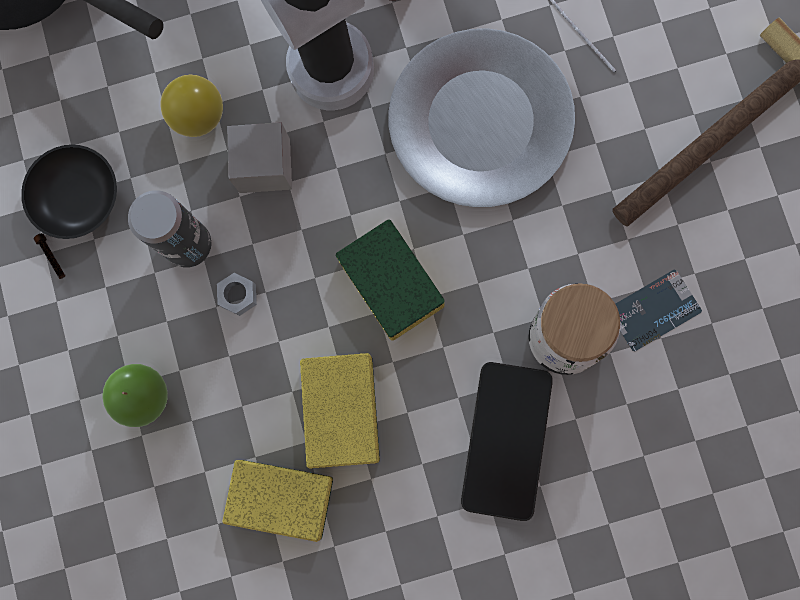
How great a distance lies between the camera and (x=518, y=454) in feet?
3.455

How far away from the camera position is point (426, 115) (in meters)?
1.118

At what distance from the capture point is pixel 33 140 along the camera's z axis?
3.744ft

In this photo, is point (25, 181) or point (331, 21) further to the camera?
point (25, 181)

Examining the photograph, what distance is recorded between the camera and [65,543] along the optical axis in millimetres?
1070

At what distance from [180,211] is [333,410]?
10.02 inches

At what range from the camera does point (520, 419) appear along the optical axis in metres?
1.058

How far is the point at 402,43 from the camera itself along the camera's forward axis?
44.79 inches

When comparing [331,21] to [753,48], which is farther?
[753,48]

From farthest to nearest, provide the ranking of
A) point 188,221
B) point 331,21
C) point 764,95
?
point 764,95
point 188,221
point 331,21

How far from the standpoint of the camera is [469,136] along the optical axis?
111.3 cm

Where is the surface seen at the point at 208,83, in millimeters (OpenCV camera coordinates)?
(-206, -233, 1088)

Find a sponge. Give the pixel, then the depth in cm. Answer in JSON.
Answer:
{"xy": [278, 500], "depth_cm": 104.0}

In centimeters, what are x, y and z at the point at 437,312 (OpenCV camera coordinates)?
(4.0, 1.3, 108.9)

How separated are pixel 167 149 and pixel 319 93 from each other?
185 millimetres

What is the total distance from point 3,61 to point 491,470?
0.717 metres

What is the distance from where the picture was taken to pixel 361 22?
1.144 metres

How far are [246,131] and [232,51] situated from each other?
131mm

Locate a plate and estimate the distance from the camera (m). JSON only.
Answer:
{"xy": [481, 117], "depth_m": 1.116}
